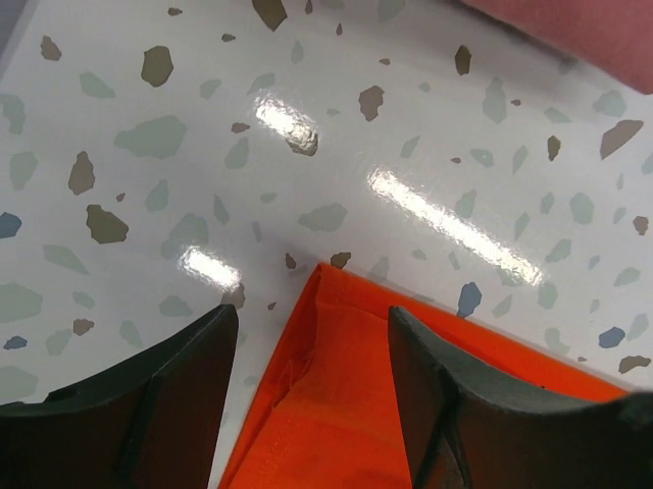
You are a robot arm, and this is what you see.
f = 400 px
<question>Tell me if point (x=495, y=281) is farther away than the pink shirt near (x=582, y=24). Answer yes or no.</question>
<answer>Yes.</answer>
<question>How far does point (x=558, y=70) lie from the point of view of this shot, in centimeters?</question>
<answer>About 19.9 centimeters from the camera.</answer>
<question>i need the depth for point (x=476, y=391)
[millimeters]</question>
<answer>72 millimeters from the camera.</answer>
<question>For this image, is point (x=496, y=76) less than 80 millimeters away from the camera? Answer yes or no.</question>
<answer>No.</answer>
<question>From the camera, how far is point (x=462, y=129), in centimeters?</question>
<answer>The depth is 20.1 centimeters.</answer>
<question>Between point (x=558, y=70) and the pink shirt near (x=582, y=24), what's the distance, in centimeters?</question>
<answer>About 7.0 centimeters, straight-line.</answer>
